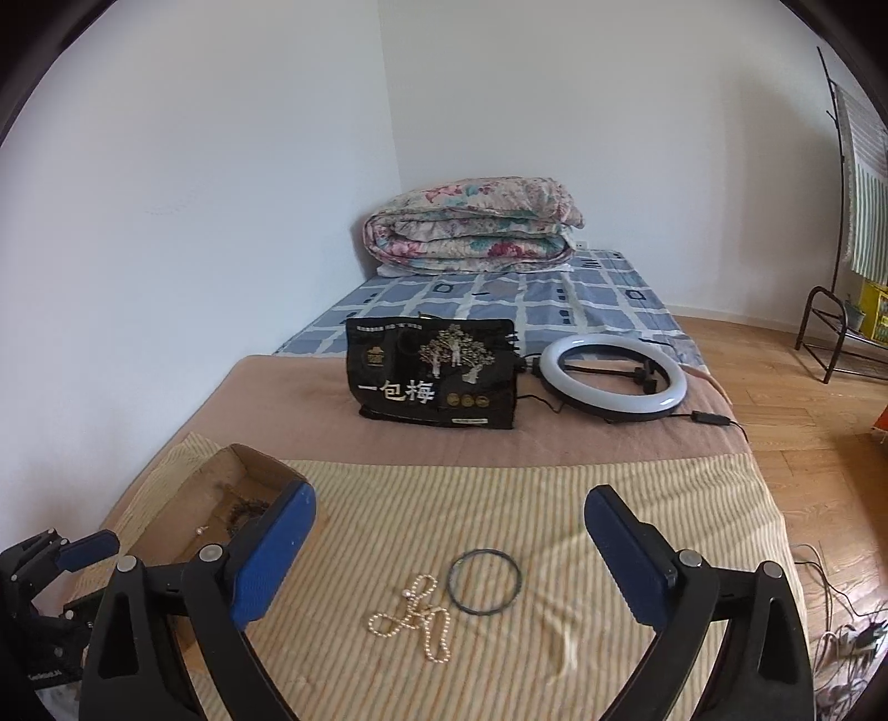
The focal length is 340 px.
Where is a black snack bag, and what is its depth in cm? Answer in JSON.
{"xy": [430, 371], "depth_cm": 45.5}
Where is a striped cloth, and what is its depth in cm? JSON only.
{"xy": [559, 654], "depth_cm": 20.8}
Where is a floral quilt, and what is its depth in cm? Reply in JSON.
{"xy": [482, 223], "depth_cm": 103.5}
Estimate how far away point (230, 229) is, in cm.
61.1
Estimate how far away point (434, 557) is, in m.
0.310
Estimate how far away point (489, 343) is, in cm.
42.1
